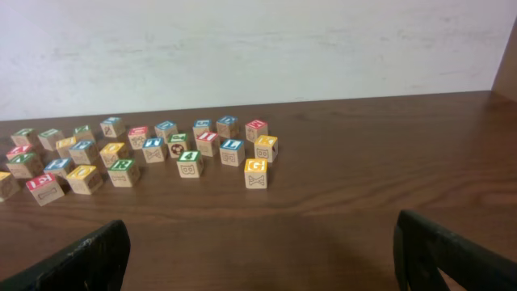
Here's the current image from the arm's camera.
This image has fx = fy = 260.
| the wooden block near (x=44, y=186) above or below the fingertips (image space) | Above. |
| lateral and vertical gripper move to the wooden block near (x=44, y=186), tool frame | Left 11 inches; down 5 inches. |
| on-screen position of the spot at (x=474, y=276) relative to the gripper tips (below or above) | Below. |
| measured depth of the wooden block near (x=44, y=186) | 14 inches. |
